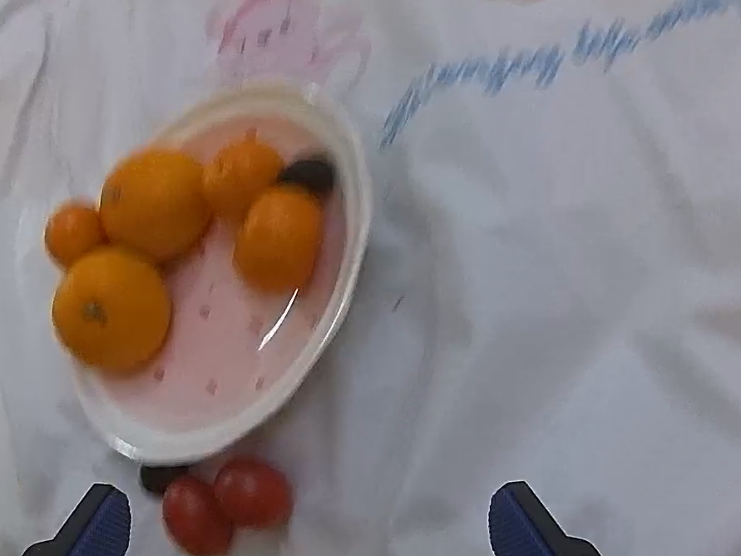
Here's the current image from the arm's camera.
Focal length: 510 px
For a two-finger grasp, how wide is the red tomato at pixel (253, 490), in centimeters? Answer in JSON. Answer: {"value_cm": 3}
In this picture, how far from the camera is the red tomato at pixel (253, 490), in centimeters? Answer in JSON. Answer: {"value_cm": 20}
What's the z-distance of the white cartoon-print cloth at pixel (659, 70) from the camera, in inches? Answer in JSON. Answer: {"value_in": 6}
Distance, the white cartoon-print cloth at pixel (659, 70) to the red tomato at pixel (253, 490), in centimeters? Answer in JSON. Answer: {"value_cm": 24}
